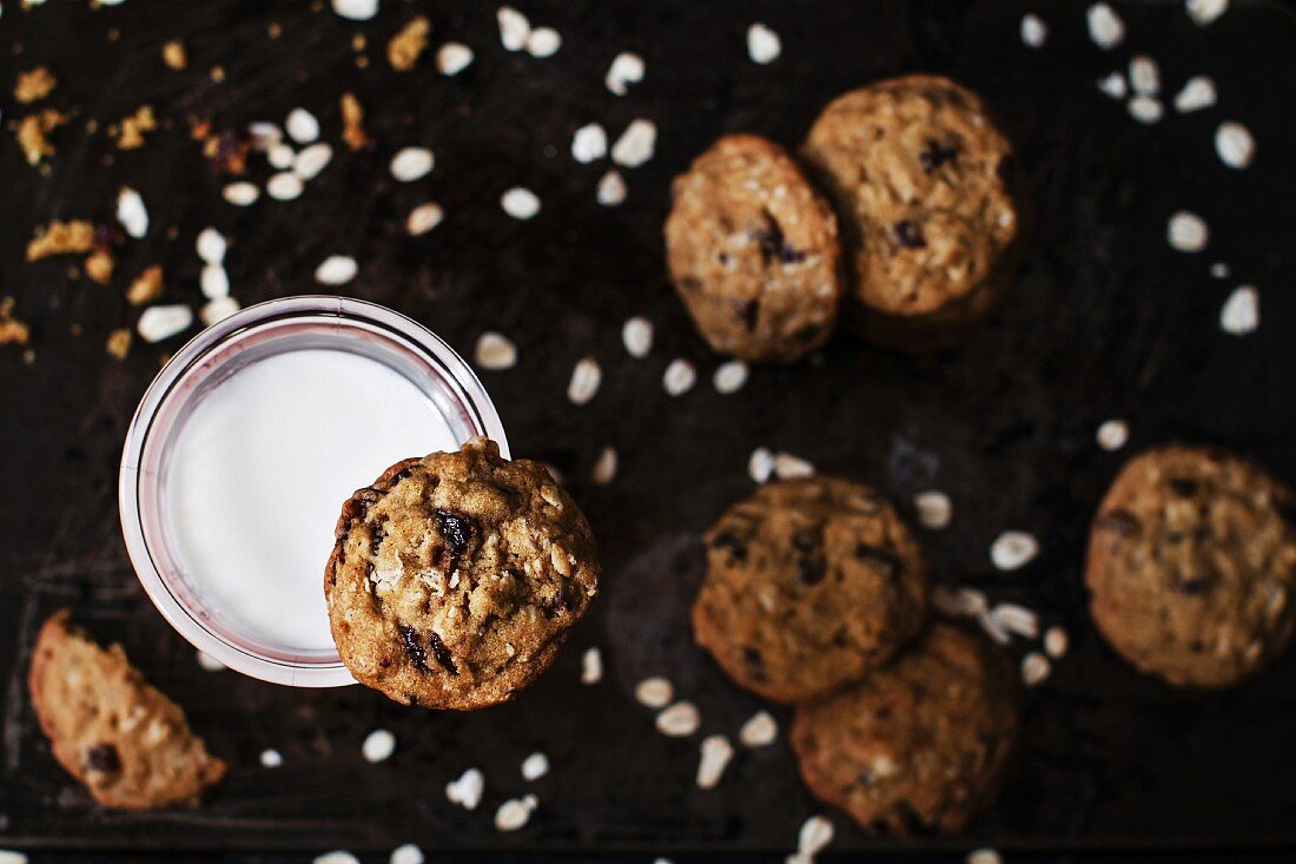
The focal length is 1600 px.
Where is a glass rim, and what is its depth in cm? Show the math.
Pixel: (165, 400)
Opposite edges: (165, 618), (378, 307)
Apparent size = sqrt((378 - 165)^2 + (618 - 307)^2) = 377 px
Physical size ≈ 7.9 cm
Depth = focal length * physical size / apparent size = 1600 * 7.9 / 377 = 33.5 cm
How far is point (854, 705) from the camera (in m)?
0.401
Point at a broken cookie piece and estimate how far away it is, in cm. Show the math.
Pixel: (114, 724)
Opposite edges: (37, 644), (192, 802)
Apparent size = sqrt((192 - 37)^2 + (802 - 644)^2) = 221 px
Physical size ≈ 5.5 cm
Depth = focal length * physical size / apparent size = 1600 * 5.5 / 221 = 39.8 cm
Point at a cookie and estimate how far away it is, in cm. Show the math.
Pixel: (458, 576)
Opposite edges: (342, 659), (568, 495)
Apparent size = sqrt((568 - 342)^2 + (659 - 495)^2) = 279 px
Physical size ≈ 5.4 cm
Depth = focal length * physical size / apparent size = 1600 * 5.4 / 279 = 31.0 cm
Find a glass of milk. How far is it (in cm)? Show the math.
Pixel: (277, 467)
Opposite edges: (177, 627), (383, 308)
Apparent size = sqrt((383 - 177)^2 + (627 - 308)^2) = 380 px
Physical size ≈ 8.0 cm
Depth = focal length * physical size / apparent size = 1600 * 8.0 / 380 = 33.7 cm
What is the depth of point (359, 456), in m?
0.332
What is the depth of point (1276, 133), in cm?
43.8
